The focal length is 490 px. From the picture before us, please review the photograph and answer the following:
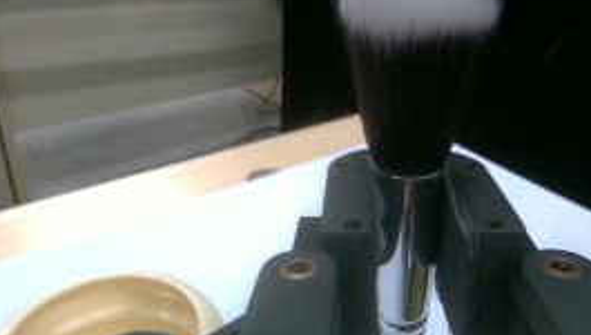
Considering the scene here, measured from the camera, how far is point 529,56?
1134 mm

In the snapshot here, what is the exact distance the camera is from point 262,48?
6.291 feet

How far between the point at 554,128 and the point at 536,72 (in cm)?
14.5

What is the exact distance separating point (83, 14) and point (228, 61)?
1.738 feet

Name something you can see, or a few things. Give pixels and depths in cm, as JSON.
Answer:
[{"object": "brush", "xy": [415, 70], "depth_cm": 7.5}]

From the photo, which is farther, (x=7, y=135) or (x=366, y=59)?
(x=7, y=135)

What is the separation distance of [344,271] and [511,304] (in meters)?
0.027

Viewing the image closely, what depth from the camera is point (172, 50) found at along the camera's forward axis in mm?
1669

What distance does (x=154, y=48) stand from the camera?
1628 mm

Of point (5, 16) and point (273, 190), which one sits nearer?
point (273, 190)

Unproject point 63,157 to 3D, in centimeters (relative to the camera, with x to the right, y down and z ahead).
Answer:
(-75.5, -3.4, 170.1)

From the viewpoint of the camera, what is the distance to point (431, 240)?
3.59 inches

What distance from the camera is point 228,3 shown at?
1732 mm

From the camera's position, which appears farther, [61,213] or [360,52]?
[61,213]

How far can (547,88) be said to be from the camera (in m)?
1.109

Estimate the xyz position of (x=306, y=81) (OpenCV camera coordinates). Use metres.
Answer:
(0.041, -0.277, 1.562)

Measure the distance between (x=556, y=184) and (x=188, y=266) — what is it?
1.040 metres

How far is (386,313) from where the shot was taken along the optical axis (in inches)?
3.95
